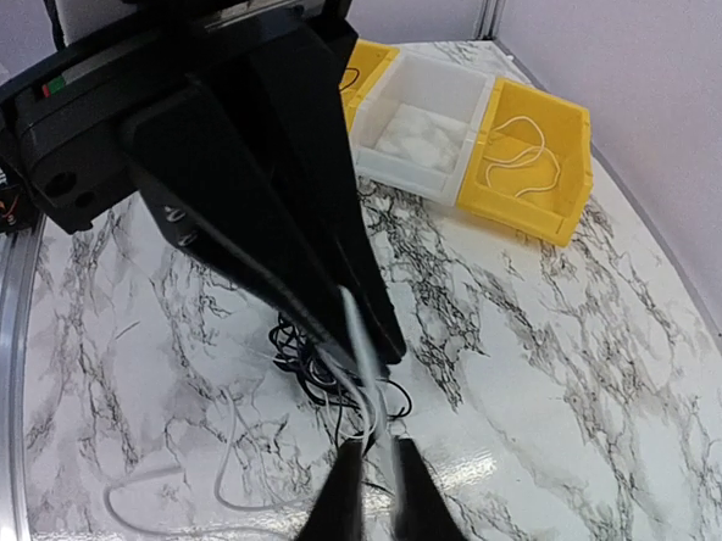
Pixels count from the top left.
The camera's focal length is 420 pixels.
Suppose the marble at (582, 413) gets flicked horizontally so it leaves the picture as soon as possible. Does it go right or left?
Right.
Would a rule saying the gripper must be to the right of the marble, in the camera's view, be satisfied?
No.
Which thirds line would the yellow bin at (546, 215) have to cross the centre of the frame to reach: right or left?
Left.
